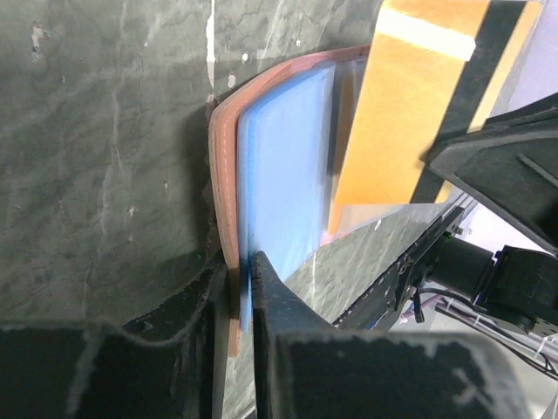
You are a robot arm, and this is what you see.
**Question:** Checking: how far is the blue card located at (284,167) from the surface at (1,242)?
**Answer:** 93 millimeters

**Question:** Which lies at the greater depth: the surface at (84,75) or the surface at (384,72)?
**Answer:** the surface at (384,72)

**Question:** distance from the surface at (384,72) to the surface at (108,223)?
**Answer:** 110 millimeters

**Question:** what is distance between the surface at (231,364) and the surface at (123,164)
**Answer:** 132 millimeters

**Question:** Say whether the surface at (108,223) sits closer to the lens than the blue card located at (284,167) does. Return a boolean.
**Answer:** true

